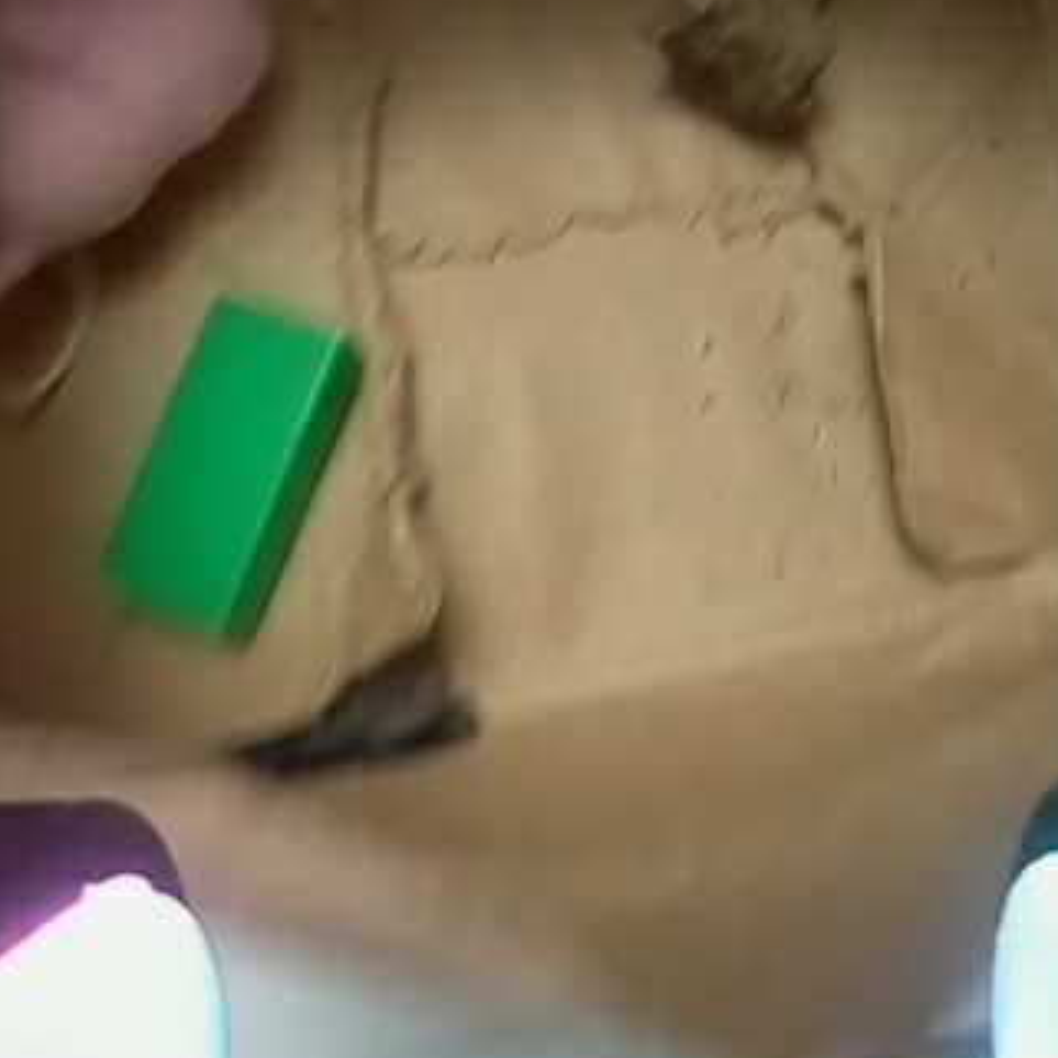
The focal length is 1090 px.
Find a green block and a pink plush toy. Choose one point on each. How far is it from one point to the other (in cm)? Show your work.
Green block: pixel (232, 466), depth ≈ 21.4 cm
Pink plush toy: pixel (100, 47), depth ≈ 20.4 cm
Gap in the image plane ≈ 8.4 cm
Depth gap = 21.4 - 20.4 = 1.0 cm
Total distance = √(gap in the image plane² + depth gap²) = √(8.4² + 1.0²) = 8.5 cm
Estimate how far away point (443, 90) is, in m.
0.233
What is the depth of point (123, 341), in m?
0.224
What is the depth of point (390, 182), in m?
0.230
